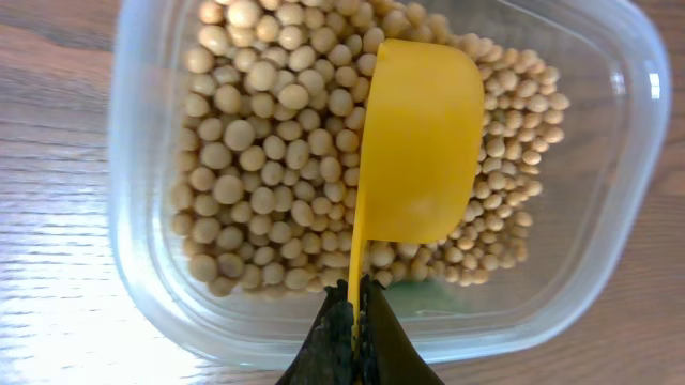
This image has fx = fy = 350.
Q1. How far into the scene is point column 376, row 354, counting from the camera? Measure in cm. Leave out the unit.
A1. 6.1

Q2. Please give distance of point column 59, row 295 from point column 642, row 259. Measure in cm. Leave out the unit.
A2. 36.0

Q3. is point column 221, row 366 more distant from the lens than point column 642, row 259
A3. No.

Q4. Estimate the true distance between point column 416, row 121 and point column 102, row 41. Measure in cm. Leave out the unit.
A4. 11.5

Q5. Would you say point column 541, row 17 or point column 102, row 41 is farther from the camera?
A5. point column 541, row 17

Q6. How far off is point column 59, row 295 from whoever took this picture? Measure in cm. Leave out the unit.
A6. 13.8

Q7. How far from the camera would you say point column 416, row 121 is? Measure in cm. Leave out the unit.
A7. 9.6

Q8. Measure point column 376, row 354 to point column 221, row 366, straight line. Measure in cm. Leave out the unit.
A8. 13.8

